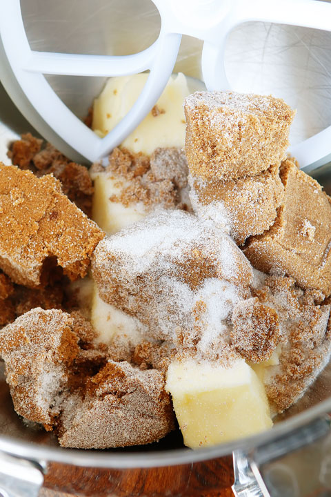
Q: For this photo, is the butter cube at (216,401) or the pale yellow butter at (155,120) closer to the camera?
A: the butter cube
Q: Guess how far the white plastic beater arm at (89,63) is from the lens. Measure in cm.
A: about 27.4 centimetres
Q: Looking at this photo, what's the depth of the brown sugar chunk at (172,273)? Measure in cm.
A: about 25.1 centimetres
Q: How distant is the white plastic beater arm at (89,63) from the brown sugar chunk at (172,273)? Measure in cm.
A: about 9.1 centimetres
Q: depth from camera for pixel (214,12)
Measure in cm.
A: about 25.5 centimetres
